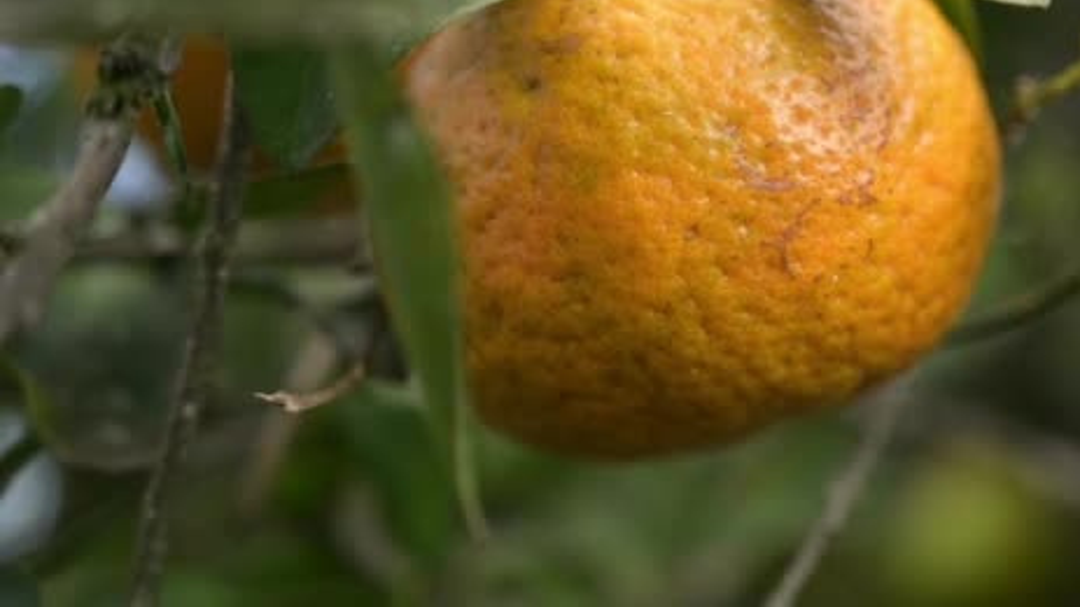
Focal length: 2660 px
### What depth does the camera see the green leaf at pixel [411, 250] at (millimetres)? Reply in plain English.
Depth: 279 mm.

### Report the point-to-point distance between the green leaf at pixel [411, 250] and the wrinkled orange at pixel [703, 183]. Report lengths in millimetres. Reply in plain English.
Best guess: 63 mm.

